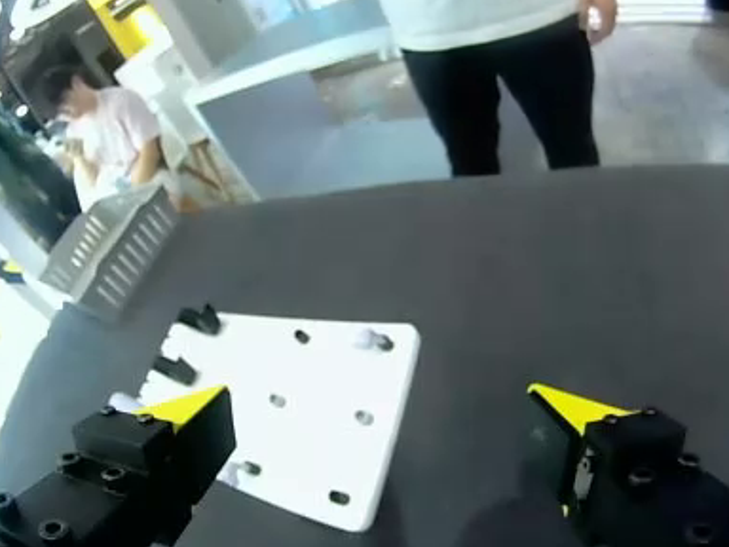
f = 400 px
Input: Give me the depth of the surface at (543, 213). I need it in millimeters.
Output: It's roughly 322 mm from the lens.
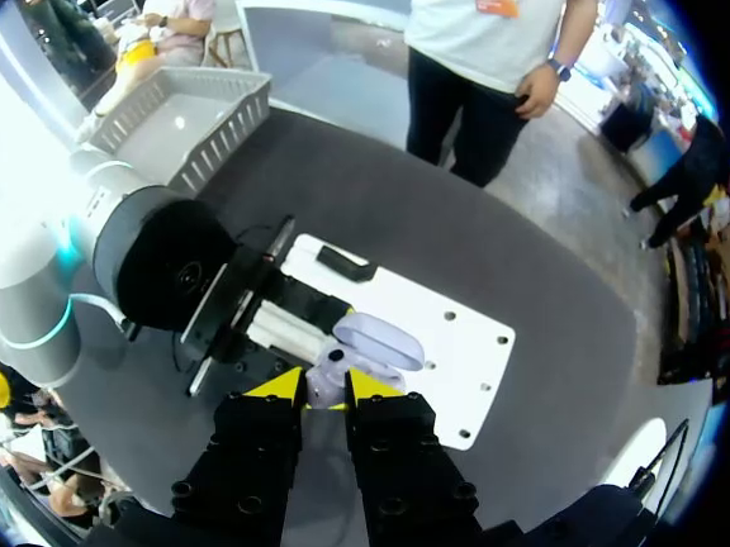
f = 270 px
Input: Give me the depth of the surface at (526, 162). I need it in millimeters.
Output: It's roughly 1260 mm from the lens.
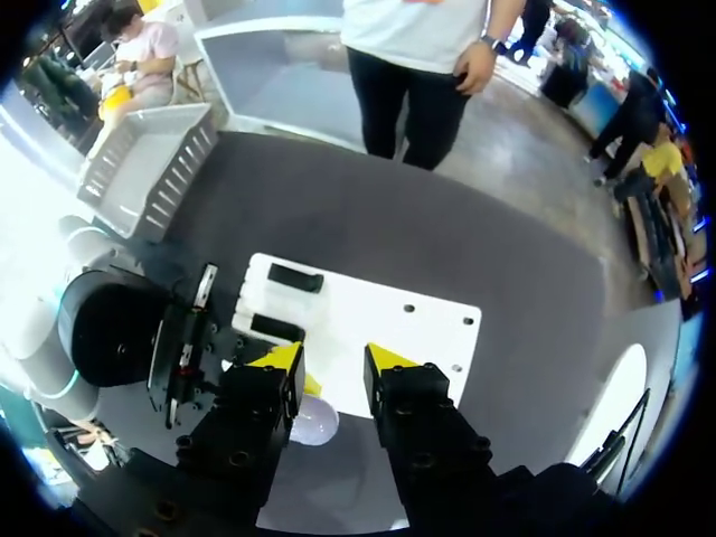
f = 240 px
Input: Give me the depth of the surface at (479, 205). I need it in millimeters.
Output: It's roughly 296 mm from the lens.
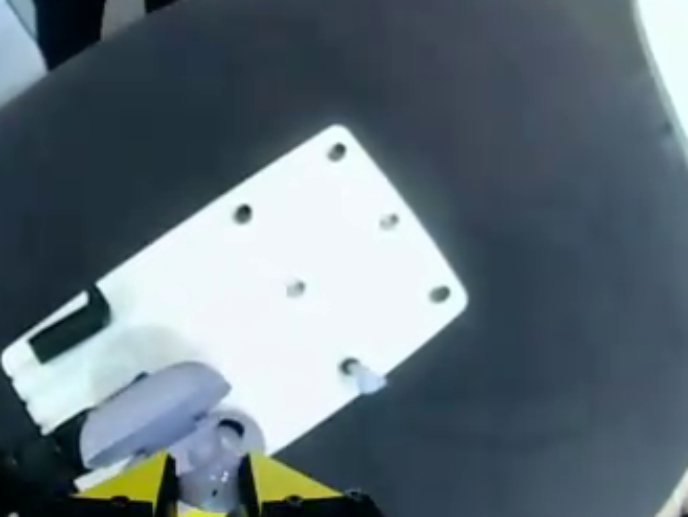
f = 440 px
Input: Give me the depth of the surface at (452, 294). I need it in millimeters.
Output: It's roughly 304 mm from the lens.
